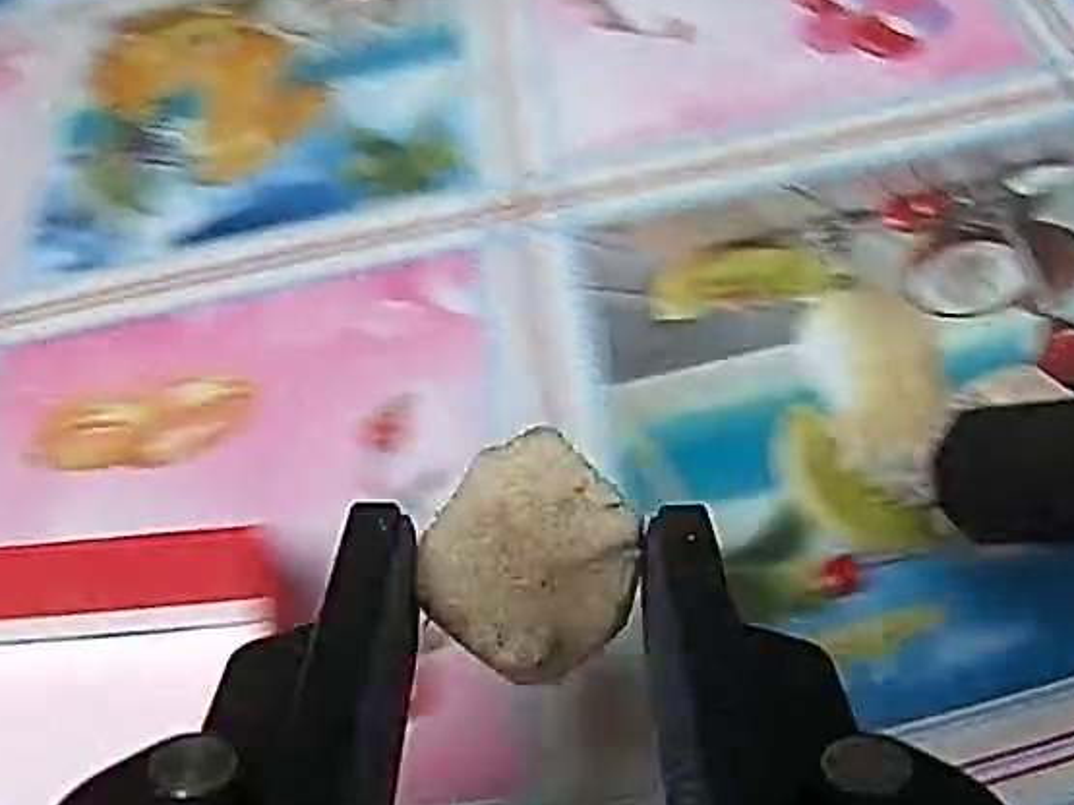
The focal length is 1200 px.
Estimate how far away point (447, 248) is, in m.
0.26
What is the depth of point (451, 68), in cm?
31.2
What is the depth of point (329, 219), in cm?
27.7
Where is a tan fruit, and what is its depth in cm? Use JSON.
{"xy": [529, 558], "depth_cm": 11.5}
